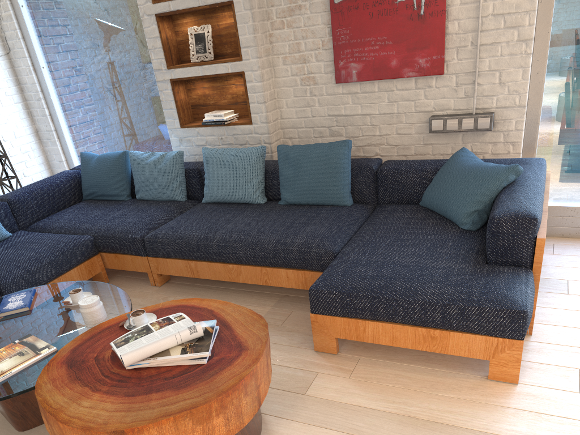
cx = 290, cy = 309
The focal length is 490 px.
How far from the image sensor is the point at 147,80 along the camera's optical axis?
4.29m

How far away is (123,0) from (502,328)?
392cm

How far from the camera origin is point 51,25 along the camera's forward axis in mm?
4419

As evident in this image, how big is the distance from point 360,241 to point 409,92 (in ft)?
4.23

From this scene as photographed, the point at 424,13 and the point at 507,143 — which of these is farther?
the point at 507,143

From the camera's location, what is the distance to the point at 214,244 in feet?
10.4

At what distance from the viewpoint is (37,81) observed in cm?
472

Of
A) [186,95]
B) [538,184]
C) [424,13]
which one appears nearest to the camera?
[538,184]

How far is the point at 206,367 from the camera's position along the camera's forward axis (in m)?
1.87

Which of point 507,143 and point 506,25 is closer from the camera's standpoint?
point 506,25

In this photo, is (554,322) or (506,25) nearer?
(554,322)

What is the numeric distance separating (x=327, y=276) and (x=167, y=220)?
1.67 m

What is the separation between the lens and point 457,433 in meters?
2.02

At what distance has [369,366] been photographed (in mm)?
2470

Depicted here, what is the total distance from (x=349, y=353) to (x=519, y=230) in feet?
3.29

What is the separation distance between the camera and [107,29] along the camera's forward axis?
166 inches

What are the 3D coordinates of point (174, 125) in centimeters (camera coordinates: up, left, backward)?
(152, 96, -408)

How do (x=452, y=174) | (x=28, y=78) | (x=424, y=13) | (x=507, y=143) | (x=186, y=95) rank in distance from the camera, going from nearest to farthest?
(x=452, y=174), (x=424, y=13), (x=507, y=143), (x=186, y=95), (x=28, y=78)

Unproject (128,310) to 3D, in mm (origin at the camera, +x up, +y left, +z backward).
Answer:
(-6, 792, -2427)

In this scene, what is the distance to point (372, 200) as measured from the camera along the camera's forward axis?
3.39m

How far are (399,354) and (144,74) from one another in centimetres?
339

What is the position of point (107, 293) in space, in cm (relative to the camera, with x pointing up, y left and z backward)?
(8, 97, -263)

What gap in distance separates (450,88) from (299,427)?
2.46 metres
